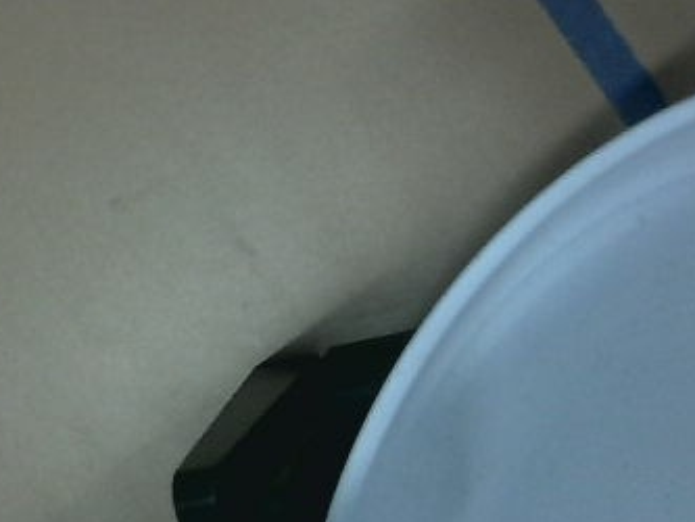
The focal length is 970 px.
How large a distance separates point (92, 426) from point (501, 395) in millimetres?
101

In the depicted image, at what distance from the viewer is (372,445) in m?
0.164

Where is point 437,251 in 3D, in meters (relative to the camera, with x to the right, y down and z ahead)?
(0.020, -0.002, 0.219)

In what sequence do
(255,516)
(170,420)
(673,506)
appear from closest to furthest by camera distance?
(255,516) → (673,506) → (170,420)

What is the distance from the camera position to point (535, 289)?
189 millimetres

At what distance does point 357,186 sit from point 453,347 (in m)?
0.051

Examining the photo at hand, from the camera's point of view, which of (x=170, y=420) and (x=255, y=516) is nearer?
(x=255, y=516)

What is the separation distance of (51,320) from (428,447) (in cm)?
9.9

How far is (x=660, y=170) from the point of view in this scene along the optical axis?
0.180 m

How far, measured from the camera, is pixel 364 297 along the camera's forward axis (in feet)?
0.729

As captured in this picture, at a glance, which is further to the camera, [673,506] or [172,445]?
[172,445]

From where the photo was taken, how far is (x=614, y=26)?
8.19 inches

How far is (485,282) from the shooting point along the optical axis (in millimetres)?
178

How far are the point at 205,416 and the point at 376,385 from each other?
5.6cm

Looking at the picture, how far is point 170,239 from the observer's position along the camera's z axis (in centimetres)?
22.4

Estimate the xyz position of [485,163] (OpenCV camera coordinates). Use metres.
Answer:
(0.030, -0.021, 0.215)

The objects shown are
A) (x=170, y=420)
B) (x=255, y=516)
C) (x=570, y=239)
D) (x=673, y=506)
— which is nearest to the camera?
(x=255, y=516)

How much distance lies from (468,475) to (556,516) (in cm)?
2.3

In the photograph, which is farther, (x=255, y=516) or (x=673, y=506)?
(x=673, y=506)

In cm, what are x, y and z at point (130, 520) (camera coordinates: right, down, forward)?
(-5.4, 6.4, 23.6)

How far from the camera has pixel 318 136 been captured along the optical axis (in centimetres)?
21.7

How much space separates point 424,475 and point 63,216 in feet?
0.341

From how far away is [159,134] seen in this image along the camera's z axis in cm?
22.0
